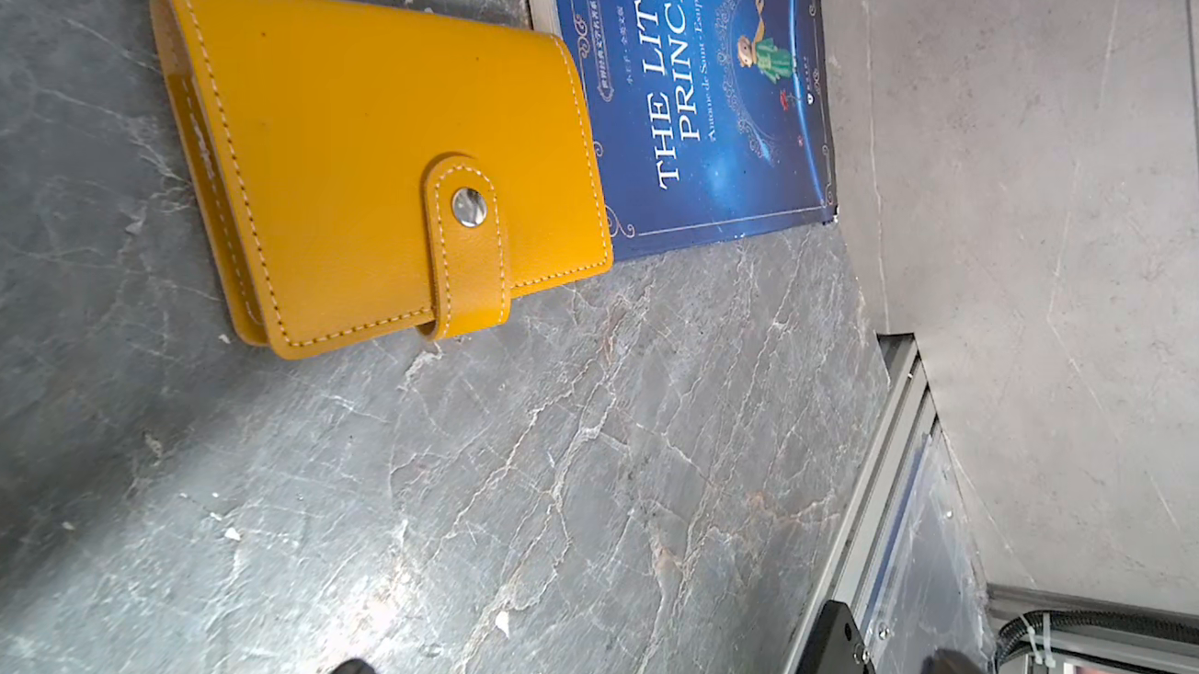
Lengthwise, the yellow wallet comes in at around 10.8cm.
